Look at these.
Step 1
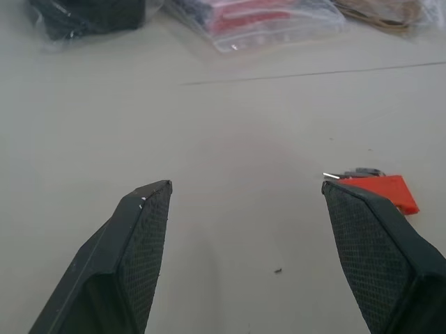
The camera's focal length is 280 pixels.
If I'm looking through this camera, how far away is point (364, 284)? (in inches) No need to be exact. From the viewpoint of this photo, point (364, 284) is 3 inches away.
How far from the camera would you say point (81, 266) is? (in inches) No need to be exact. Point (81, 266) has a depth from the camera of 2 inches.
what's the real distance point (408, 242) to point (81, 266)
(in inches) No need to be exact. From point (408, 242) to point (81, 266) it is 3 inches.
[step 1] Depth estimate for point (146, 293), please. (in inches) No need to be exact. The distance between the lens and point (146, 293) is 3 inches.
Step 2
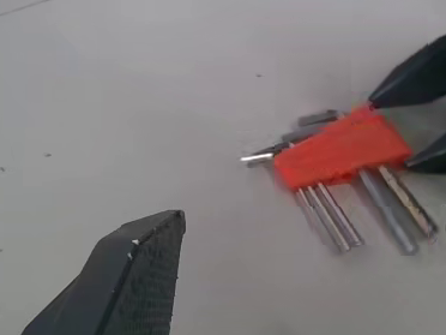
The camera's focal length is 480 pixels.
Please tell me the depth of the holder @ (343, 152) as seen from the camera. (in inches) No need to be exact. The depth of the holder @ (343, 152) is 7 inches.
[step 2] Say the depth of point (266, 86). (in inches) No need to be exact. Point (266, 86) appears at a camera distance of 8 inches.
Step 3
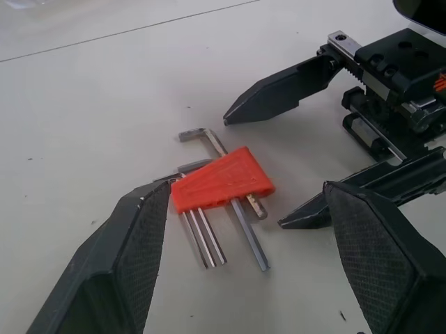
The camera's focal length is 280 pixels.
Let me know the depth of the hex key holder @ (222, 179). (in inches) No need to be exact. The camera is separated from the hex key holder @ (222, 179) by 6 inches.
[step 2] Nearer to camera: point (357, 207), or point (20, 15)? The nearer to the camera, of point (357, 207) and point (20, 15), is point (357, 207).
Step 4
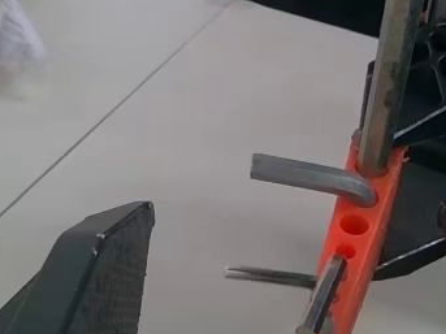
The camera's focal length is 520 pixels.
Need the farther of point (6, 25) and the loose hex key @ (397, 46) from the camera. In terms of distance to the camera, between point (6, 25) and the loose hex key @ (397, 46) the larger belongs to point (6, 25).
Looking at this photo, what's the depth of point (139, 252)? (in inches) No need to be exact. Point (139, 252) appears at a camera distance of 4 inches.
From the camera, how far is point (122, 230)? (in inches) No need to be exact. From the lens, point (122, 230) is about 3 inches away.
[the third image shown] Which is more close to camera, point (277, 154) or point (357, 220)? Of point (277, 154) and point (357, 220), the one in front from the camera's view is point (357, 220).
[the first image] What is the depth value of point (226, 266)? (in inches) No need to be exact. Point (226, 266) lies at roughly 6 inches from the camera.
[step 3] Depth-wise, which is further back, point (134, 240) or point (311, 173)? From the camera's viewpoint, the farther of point (134, 240) and point (311, 173) is point (311, 173).
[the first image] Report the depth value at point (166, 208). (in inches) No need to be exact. The distance between the lens and point (166, 208) is 4 inches.
